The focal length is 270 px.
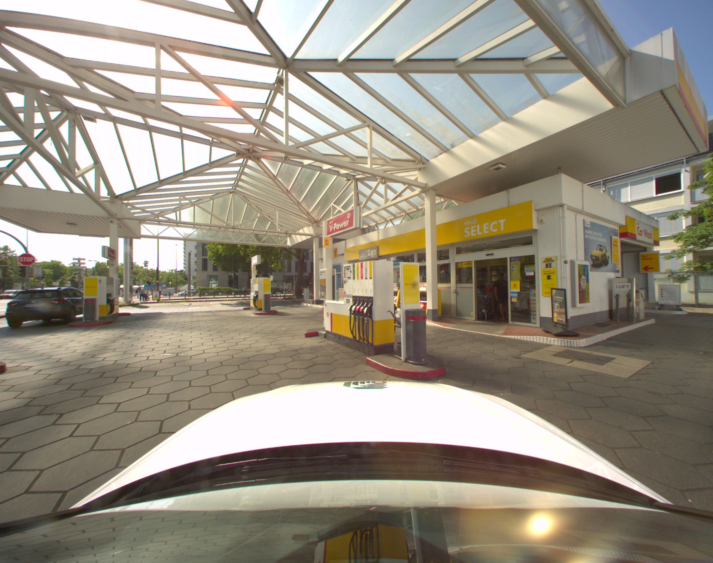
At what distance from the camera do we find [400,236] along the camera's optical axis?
12.4 m

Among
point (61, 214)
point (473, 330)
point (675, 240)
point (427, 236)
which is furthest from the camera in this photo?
point (675, 240)

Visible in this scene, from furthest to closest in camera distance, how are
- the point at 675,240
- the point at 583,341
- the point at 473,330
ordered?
1. the point at 675,240
2. the point at 473,330
3. the point at 583,341

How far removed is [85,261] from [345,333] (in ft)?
97.3

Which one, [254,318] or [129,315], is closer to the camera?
[254,318]

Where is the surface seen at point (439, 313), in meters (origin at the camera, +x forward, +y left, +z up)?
(10.51, -3.08, -1.30)

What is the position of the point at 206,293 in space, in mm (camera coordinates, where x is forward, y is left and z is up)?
(47971, 27876, -2342)

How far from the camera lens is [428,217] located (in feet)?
32.9

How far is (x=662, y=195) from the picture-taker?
18.0m

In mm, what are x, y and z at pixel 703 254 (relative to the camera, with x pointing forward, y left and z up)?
(17310, -22194, 1605)

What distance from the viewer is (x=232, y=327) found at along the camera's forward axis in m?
9.66

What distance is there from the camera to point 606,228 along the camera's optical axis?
9338 mm

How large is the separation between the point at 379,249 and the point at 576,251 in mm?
7958

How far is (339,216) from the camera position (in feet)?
23.1

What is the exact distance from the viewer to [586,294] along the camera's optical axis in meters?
7.85

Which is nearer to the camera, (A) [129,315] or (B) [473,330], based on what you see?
(B) [473,330]

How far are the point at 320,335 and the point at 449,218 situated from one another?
649cm

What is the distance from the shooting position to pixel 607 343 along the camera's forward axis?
638cm

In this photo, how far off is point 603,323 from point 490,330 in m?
3.74

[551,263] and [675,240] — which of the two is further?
[675,240]

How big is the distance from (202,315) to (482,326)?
13388 mm

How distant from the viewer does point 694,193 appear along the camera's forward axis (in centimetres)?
1684

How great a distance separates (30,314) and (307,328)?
10953 mm
